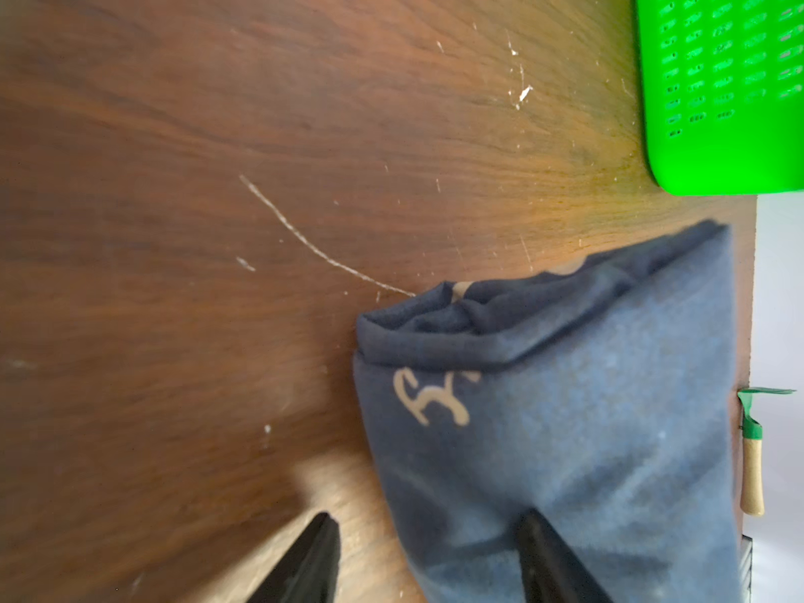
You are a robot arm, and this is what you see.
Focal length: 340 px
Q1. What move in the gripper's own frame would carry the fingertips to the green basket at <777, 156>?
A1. right 7.5 in, up 3.0 in, forward 5.4 in

